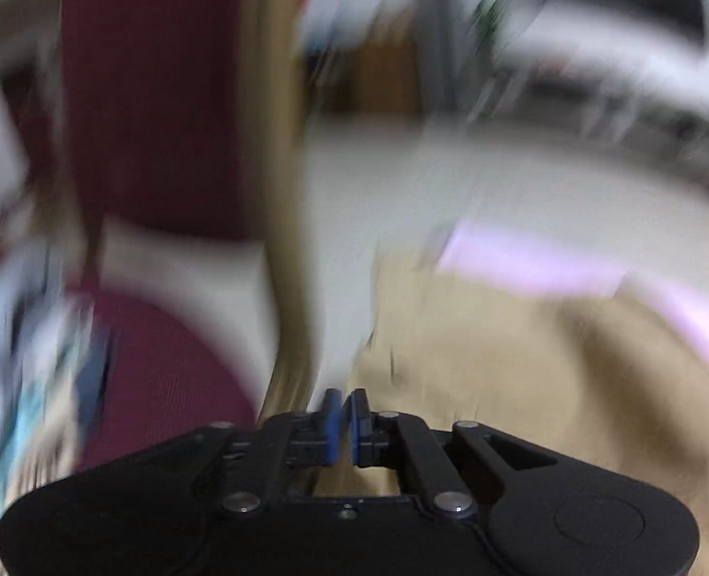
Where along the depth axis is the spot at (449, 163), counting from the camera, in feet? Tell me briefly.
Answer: The z-distance from the camera to the spot at (449, 163) is 4.8 ft.
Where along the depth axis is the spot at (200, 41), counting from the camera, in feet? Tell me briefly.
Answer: The z-distance from the camera to the spot at (200, 41) is 0.5 ft.
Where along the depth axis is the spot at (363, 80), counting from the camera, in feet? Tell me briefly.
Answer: The z-distance from the camera to the spot at (363, 80) is 5.8 ft.
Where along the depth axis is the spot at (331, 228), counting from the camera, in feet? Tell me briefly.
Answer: The z-distance from the camera to the spot at (331, 228) is 3.8 ft.
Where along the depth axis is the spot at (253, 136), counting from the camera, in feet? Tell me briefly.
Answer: The z-distance from the camera to the spot at (253, 136) is 0.6 ft.
